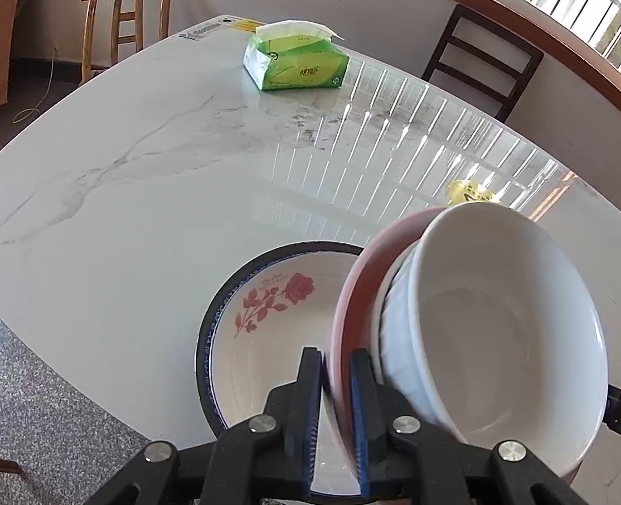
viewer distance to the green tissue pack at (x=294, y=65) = 0.427 m
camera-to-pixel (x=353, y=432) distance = 0.096 m
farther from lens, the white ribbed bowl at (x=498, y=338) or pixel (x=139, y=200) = pixel (x=139, y=200)
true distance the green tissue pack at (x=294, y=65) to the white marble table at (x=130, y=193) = 0.282 m
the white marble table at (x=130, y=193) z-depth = 0.306 m
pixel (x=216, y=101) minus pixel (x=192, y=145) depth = 0.059 m
